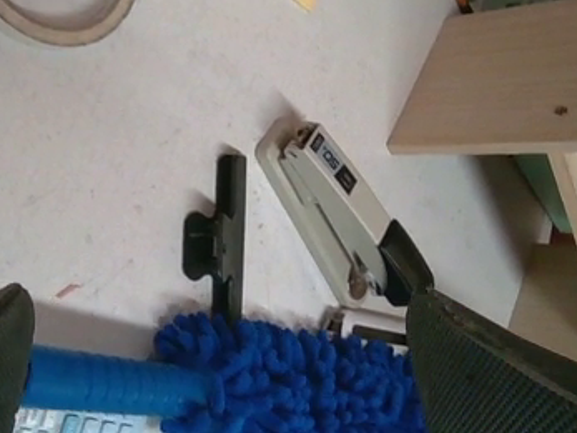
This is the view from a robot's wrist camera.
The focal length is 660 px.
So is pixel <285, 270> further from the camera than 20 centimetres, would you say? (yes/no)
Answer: yes
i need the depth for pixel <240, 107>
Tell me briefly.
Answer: Maybe 37.2 centimetres.
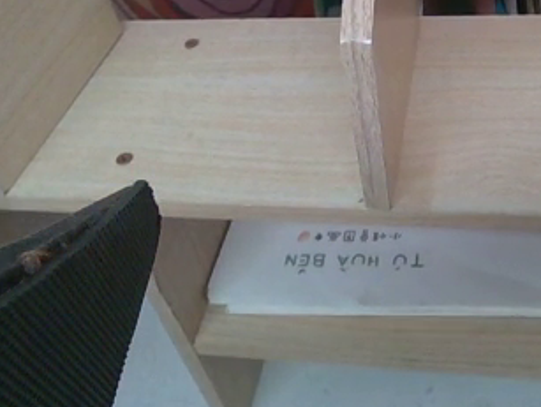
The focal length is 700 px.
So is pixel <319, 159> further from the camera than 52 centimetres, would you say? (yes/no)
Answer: no
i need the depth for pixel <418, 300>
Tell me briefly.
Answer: Maybe 39.5 centimetres.
